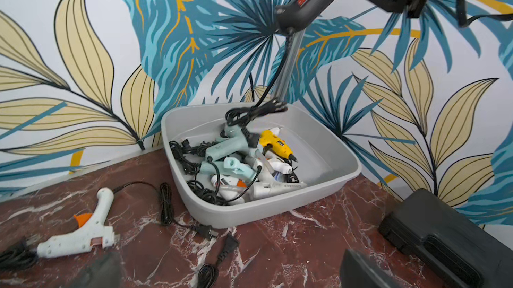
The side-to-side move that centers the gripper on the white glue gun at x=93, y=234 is 226 millimetres to the left.
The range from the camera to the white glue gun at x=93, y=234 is 383 millimetres.
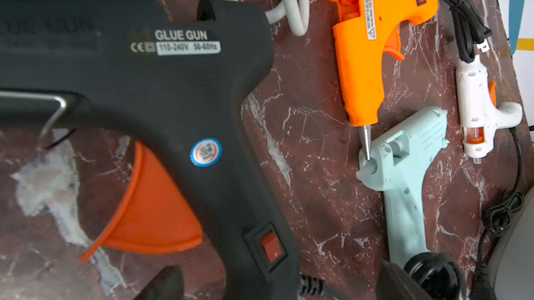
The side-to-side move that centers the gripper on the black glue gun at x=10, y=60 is 80 millimetres to the left.
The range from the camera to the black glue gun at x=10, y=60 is 79 millimetres.
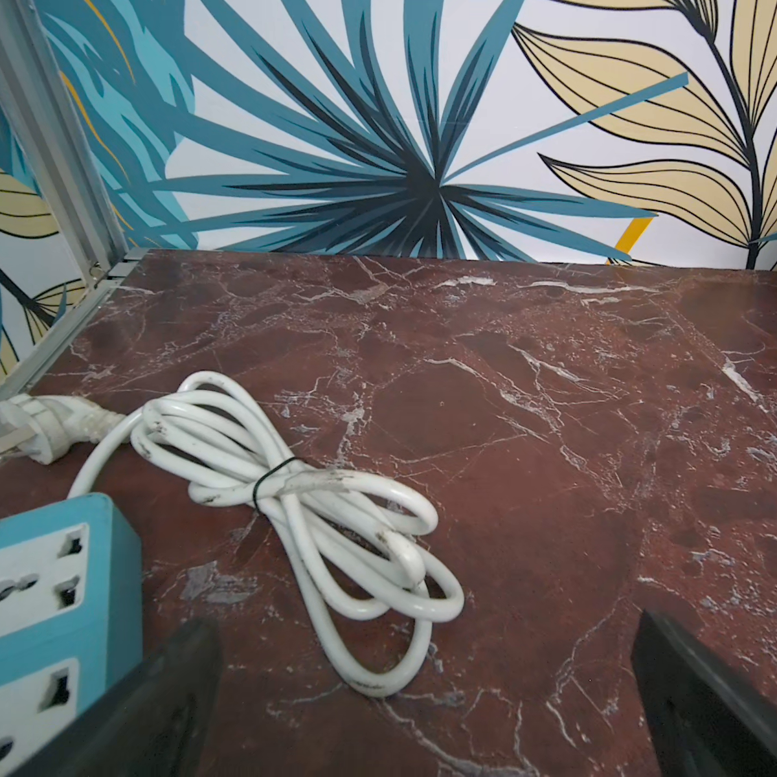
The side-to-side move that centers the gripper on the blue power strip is 130 millimetres to the left.
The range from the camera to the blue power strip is 146 millimetres.
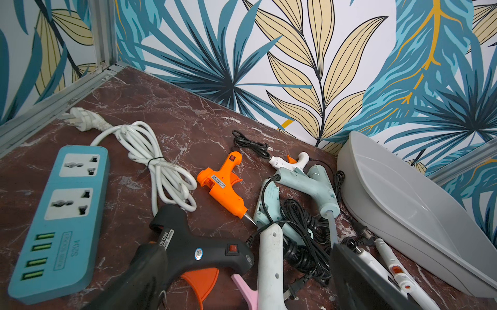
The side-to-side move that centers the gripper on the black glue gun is 78 millimetres to the left.
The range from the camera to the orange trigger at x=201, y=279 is 210 millimetres.
